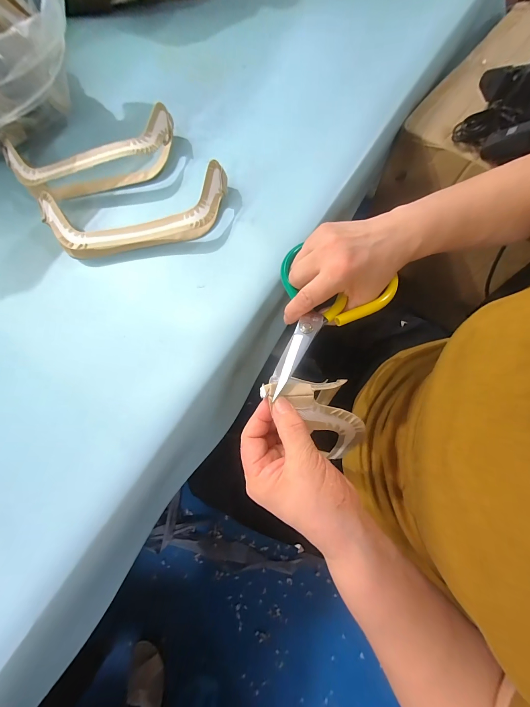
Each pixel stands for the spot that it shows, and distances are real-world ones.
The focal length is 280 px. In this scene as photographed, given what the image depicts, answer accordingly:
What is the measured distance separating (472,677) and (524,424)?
17.8 centimetres

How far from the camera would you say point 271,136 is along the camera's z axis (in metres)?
0.42

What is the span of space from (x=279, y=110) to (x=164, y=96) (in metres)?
0.18

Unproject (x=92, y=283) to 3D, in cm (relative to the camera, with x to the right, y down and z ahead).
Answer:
(-21.6, -8.8, 35.0)

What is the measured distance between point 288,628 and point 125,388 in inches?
36.87

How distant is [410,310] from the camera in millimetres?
496

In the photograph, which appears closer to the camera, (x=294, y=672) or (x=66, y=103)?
(x=66, y=103)

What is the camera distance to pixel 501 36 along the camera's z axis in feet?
1.59

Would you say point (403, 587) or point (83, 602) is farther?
point (83, 602)

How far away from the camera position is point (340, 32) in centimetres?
44.9

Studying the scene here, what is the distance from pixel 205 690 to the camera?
0.76 meters

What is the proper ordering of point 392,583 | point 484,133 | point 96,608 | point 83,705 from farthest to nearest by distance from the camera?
point 83,705 → point 484,133 → point 96,608 → point 392,583

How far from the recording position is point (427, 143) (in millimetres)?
435

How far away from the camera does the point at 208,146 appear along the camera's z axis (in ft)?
1.32

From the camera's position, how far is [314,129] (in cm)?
41.6

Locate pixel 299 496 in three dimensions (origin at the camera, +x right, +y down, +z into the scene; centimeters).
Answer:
(2.4, 9.7, 18.9)

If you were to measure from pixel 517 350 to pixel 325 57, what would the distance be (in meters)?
0.53

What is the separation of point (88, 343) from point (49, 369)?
0.174ft

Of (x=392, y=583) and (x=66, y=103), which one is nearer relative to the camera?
(x=392, y=583)

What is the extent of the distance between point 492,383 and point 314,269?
0.545ft

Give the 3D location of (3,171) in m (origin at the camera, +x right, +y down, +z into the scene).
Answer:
(-0.382, -0.266, 0.408)

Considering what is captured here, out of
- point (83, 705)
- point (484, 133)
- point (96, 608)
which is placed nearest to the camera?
point (96, 608)

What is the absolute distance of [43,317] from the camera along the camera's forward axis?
0.34 m
